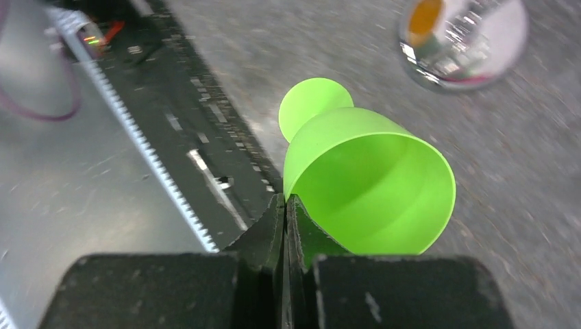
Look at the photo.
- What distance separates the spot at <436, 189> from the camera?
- 16 cm
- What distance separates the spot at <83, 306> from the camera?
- 3 cm
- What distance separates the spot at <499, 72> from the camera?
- 36 cm
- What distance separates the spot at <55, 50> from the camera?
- 46 cm
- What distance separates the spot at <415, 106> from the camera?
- 38 cm
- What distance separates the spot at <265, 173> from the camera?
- 41 cm
